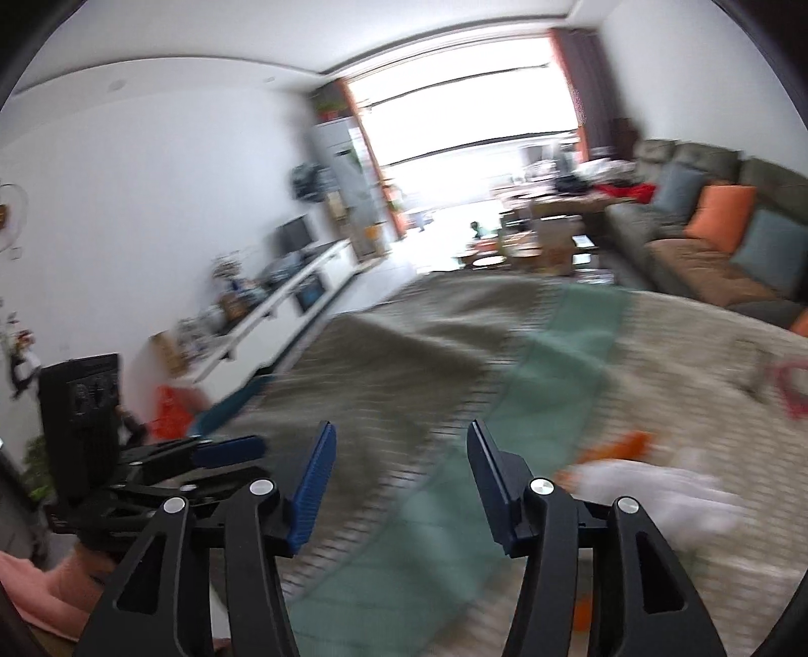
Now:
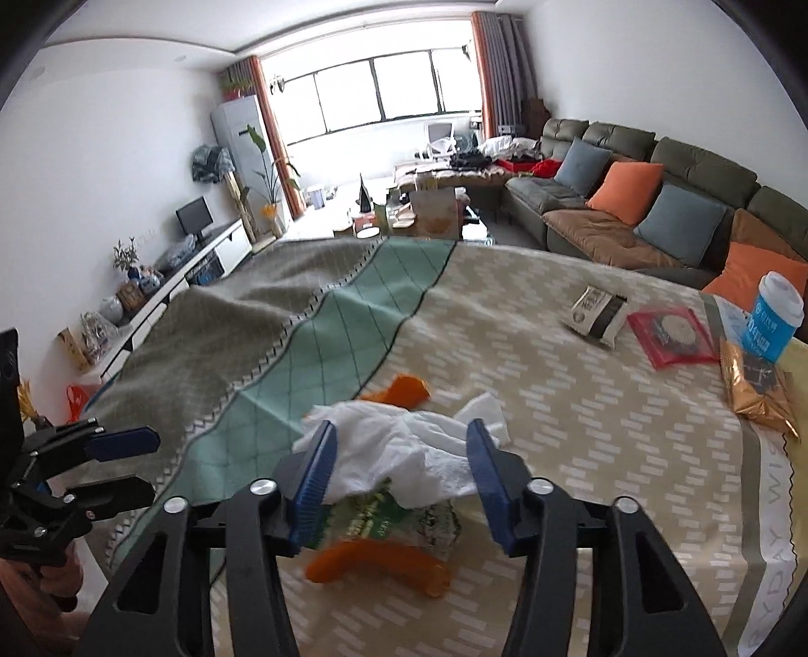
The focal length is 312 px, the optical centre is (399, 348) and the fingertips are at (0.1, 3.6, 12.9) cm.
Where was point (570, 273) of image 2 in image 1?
[727, 327]
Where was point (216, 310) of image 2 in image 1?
[387, 343]
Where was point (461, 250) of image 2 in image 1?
[638, 300]
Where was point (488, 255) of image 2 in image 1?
[662, 307]
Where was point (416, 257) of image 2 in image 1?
[596, 303]
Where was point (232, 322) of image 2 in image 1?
[412, 359]
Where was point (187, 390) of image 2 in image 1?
[371, 433]
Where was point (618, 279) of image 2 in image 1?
[760, 333]
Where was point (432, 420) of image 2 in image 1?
[679, 473]
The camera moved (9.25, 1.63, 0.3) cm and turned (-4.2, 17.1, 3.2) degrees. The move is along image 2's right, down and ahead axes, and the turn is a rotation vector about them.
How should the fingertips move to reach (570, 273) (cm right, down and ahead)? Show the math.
In image 1: (727, 327)
Lens distortion: too large to triangulate
Depth by eye ≈ 24.4 cm
Right of the camera ≈ 15.5 cm
Down from the camera ≈ -6.7 cm
From the fingertips = (right, down, depth) - fingertips = (15.5, -6.7, 24.4) - (0.1, 3.6, 12.9) = (15.4, -10.3, 11.5) cm
Between the fingers? no
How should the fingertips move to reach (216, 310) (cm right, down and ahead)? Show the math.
In image 1: (387, 343)
Lens distortion: too large to triangulate
Depth by eye ≈ 28.6 cm
Right of the camera ≈ -19.3 cm
Down from the camera ≈ -4.0 cm
From the fingertips = (right, down, depth) - fingertips = (-19.3, -4.0, 28.6) - (0.1, 3.6, 12.9) = (-19.4, -7.6, 15.7) cm
Between the fingers? no
